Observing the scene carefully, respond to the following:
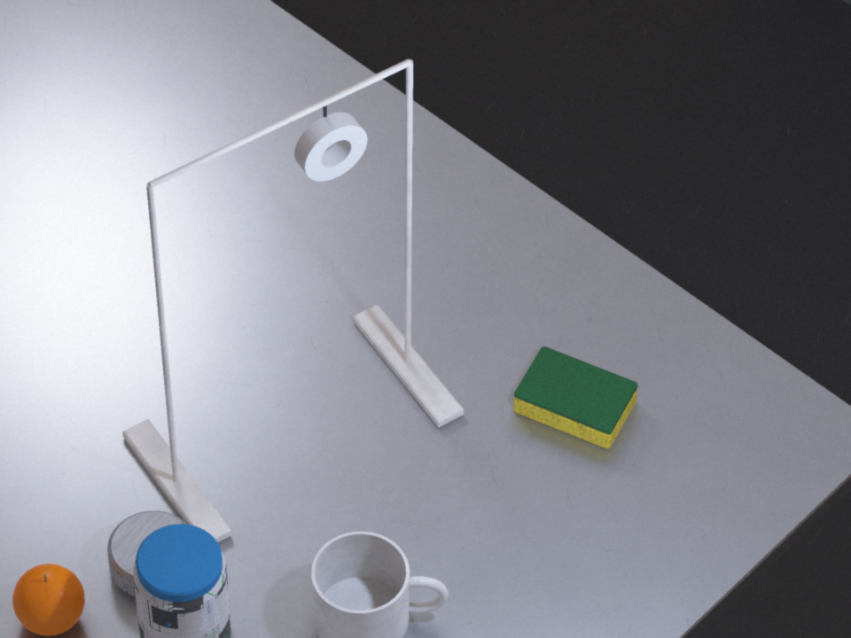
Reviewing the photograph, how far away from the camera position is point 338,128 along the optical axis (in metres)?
2.924

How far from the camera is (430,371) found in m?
3.290

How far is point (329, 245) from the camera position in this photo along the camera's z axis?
340.5cm

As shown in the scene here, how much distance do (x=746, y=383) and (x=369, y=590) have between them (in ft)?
1.495

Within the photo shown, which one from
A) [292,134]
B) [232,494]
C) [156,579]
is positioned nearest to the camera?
[156,579]

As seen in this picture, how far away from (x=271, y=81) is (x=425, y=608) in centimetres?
71.4

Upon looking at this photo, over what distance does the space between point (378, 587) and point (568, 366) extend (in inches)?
12.27

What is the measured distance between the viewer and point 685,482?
322.3 cm

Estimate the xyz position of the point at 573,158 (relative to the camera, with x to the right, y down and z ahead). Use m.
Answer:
(0.198, -0.216, 4.397)

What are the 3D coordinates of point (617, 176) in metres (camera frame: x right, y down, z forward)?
(0.257, -0.190, 4.377)

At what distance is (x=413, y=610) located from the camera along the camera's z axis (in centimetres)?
310.3

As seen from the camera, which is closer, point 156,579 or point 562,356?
point 156,579

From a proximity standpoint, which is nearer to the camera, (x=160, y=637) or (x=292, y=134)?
(x=160, y=637)

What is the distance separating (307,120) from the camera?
3.512m

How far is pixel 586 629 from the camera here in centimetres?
311.6

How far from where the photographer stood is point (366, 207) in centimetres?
343.8

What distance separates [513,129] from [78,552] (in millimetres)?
1425
